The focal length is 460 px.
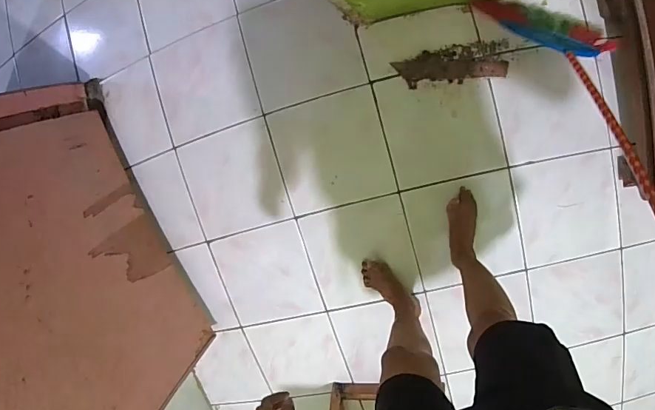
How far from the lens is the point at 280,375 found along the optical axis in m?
1.432

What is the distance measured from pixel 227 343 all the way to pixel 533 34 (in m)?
1.276

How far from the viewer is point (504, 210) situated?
1.142 metres

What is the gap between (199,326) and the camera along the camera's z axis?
4.406ft

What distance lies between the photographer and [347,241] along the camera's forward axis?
1266 mm

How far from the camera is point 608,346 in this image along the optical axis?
116.8 centimetres

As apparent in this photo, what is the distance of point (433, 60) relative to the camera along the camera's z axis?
1.096 metres

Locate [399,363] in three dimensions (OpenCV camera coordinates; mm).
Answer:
(130, 293, 800)

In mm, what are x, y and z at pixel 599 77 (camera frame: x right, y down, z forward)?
(687, -354, 996)

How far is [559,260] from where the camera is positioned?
1.143m

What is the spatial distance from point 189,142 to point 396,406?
942 mm

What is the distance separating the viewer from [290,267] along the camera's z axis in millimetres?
1311

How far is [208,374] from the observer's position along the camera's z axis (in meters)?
1.499

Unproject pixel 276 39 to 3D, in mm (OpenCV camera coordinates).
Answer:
(-146, -443, 1159)

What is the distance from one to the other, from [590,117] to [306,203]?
0.810 metres

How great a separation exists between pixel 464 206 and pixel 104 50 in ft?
3.927

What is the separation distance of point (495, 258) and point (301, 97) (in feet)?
2.235

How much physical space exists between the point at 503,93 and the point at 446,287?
0.553m
